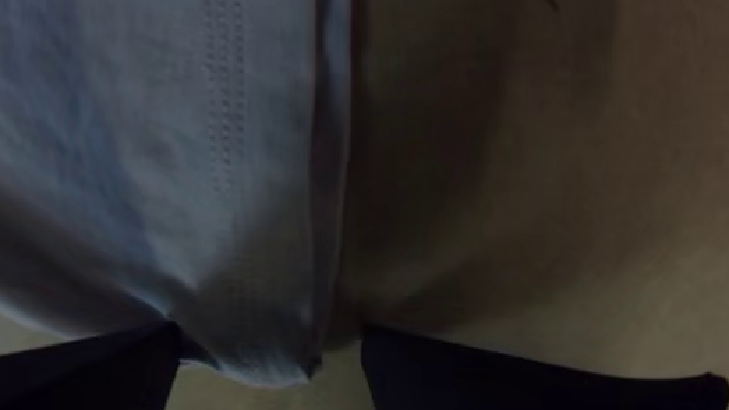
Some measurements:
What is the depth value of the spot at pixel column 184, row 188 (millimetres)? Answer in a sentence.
Relative to the camera, the spot at pixel column 184, row 188 sits at a depth of 93 millimetres.
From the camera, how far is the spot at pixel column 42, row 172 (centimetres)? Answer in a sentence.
The camera sees the spot at pixel column 42, row 172 at a depth of 8.8 centimetres.
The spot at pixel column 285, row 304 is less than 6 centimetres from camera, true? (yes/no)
No
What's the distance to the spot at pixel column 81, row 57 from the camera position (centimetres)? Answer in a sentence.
From where the picture was taken, the spot at pixel column 81, row 57 is about 7.8 centimetres away.
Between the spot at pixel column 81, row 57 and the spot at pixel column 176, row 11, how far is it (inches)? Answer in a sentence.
Going straight from the spot at pixel column 176, row 11 to the spot at pixel column 81, row 57 covers 0.9 inches.
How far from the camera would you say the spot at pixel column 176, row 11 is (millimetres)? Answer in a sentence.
The distance between the lens and the spot at pixel column 176, row 11 is 75 millimetres.
